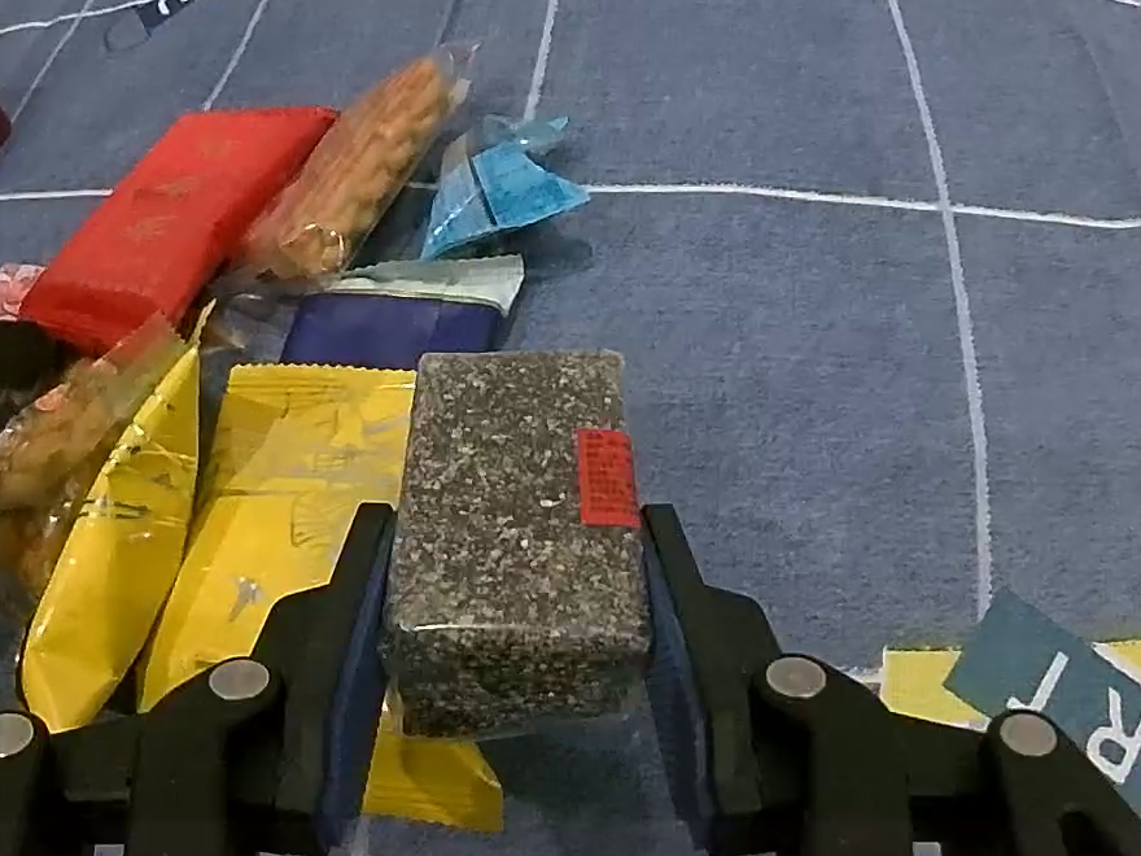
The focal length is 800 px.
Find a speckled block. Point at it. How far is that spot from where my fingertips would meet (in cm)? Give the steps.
Where the fingertips would meet: pixel (523, 542), depth ≈ 12.9 cm
Speckled block: pixel (519, 545), depth ≈ 10.3 cm
Forward = object depth − fingertip depth = 10.3 − 12.9 = -2.6 cm
Right of the fingertips ≈ -0.1 cm
Down from the fingertips ≈ -0.7 cm
Distance = √(forward² + right² + down²) = √((-2.6)² + (-0.1)² + (-0.7)²) = 2.7 cm
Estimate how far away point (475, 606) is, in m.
0.10
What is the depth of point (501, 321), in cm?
19.4
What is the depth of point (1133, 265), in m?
0.18
